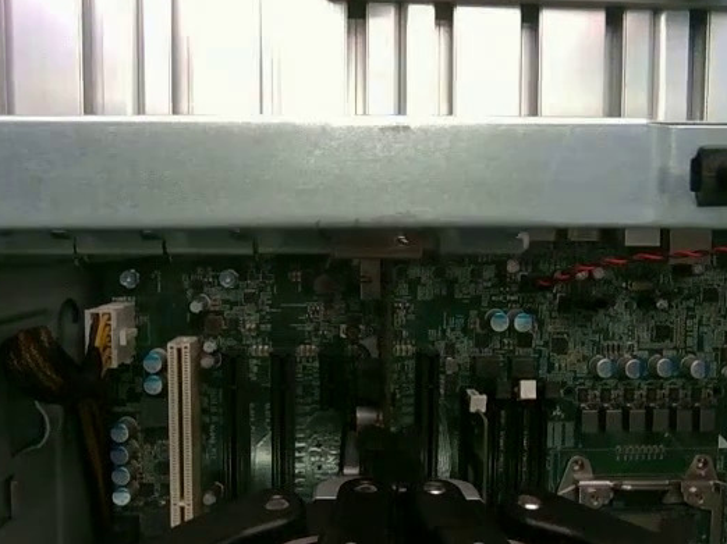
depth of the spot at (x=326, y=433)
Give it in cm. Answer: Estimated at 23.6 centimeters.
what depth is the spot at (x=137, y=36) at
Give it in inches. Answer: That's 9.5 inches.
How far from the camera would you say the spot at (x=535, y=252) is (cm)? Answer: 23.3 centimeters or so.
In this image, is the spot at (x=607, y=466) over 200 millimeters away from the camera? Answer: Yes.
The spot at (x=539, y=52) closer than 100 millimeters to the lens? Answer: No.
